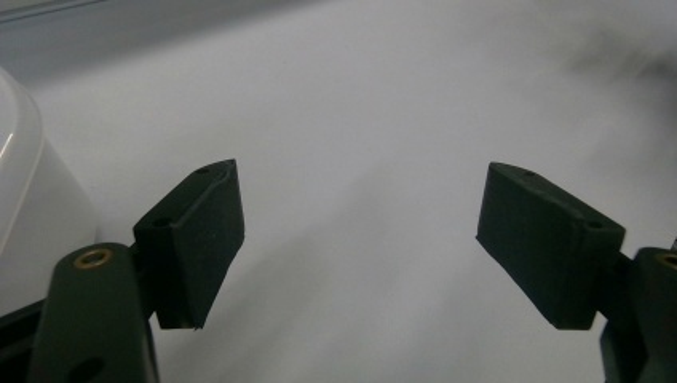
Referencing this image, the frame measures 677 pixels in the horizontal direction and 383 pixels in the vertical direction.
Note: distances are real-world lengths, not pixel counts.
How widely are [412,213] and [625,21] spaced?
0.33 meters

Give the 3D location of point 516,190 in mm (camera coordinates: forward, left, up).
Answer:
(90, -47, 0)

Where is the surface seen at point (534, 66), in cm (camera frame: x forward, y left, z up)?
(24.8, -14.2, 9.0)

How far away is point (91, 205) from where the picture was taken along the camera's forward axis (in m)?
0.13

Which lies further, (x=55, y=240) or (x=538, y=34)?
(x=538, y=34)

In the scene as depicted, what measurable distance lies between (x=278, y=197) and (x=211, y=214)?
0.07 meters

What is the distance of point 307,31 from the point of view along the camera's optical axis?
0.696 feet

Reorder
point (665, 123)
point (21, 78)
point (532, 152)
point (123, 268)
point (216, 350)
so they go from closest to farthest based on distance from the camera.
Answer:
point (123, 268) → point (216, 350) → point (21, 78) → point (532, 152) → point (665, 123)

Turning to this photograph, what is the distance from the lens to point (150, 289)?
72 millimetres

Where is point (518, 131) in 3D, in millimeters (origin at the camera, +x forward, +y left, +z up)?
(208, -109, 36)

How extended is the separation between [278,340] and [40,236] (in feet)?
0.26

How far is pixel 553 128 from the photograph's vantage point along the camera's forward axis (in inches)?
8.52

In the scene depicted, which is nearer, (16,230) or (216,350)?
(16,230)

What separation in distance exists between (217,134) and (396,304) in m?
0.11

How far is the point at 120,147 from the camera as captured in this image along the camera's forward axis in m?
0.14

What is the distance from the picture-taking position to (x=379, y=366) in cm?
12.4

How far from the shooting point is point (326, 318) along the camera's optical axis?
5.04 inches

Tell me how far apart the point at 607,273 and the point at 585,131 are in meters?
0.19

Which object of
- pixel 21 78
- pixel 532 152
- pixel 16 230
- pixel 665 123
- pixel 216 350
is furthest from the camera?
pixel 665 123

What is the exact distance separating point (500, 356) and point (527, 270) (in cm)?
6.9

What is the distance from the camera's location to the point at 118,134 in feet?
0.48

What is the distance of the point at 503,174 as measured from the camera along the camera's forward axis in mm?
94

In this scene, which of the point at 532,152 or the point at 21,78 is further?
the point at 532,152
